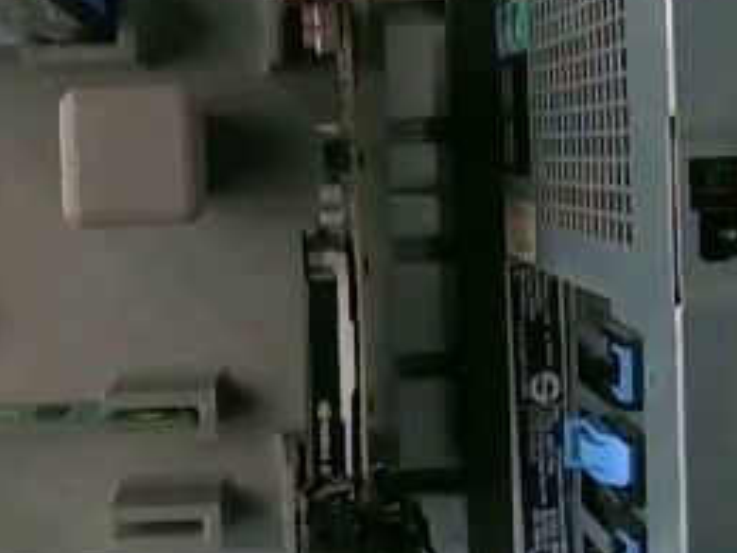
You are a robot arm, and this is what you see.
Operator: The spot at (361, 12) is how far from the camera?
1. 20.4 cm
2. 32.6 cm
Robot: 2. 32.6 cm
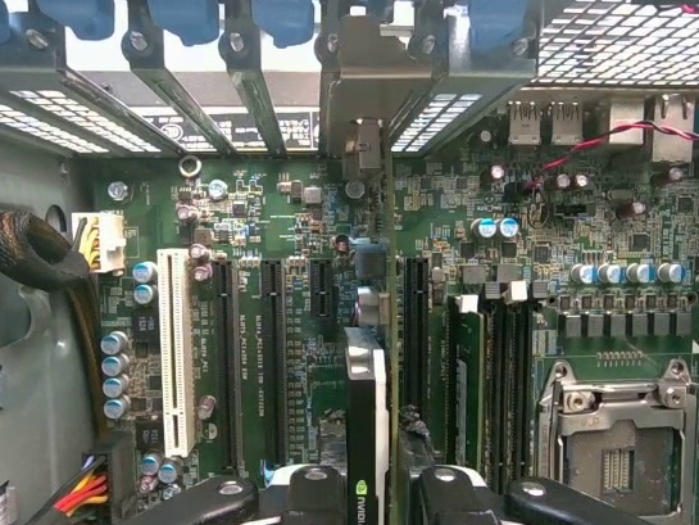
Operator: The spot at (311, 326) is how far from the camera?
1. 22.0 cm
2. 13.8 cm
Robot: 1. 22.0 cm
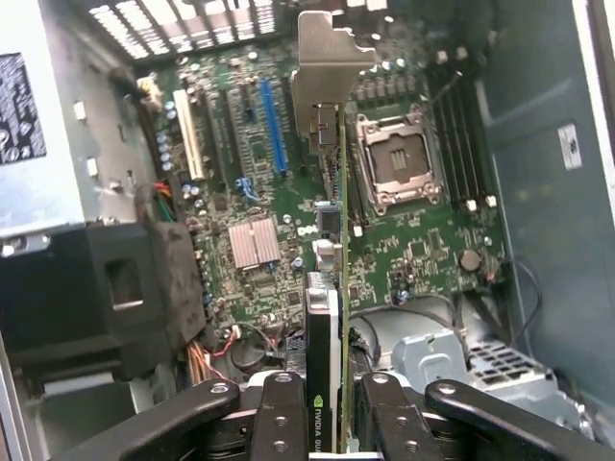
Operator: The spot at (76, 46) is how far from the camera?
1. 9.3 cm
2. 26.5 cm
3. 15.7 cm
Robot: 2. 26.5 cm
